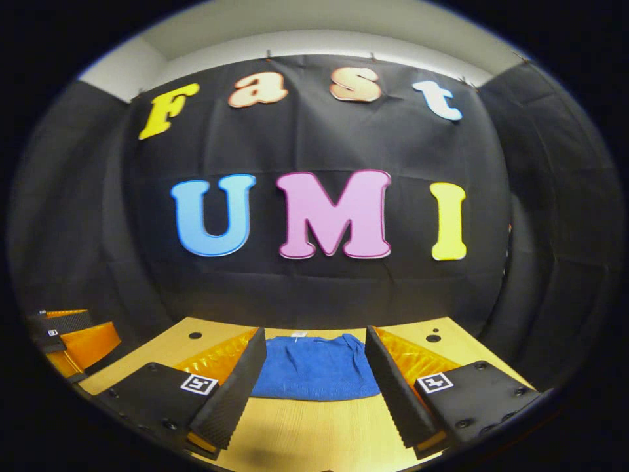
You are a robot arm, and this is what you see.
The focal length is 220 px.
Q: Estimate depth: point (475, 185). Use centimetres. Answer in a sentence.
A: Its depth is about 65.4 centimeters.
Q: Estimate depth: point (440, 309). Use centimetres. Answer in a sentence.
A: Its depth is about 69.9 centimeters.
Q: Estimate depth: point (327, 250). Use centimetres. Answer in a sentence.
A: Its depth is about 66.5 centimeters.
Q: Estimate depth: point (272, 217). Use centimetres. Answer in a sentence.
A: Its depth is about 66.7 centimeters.
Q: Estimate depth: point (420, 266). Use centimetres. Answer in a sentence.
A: Its depth is about 66.5 centimeters.
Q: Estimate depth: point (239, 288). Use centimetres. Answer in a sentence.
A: Its depth is about 70.2 centimeters.
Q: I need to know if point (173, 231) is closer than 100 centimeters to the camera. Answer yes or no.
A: yes
